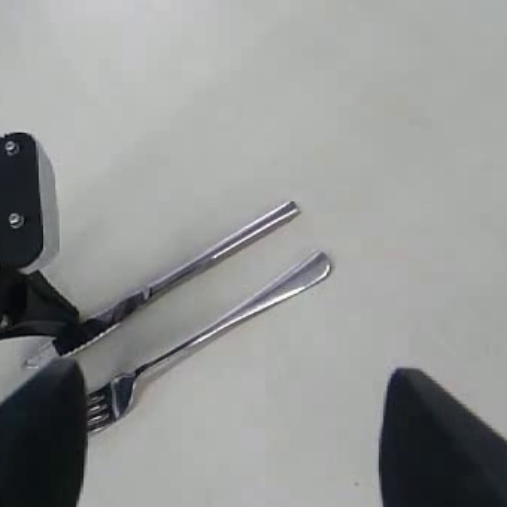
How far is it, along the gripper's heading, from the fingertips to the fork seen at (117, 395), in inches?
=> I'd say 10.8 inches.
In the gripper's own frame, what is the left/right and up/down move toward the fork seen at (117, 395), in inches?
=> Shift 2.3 inches to the left and 6.7 inches down.
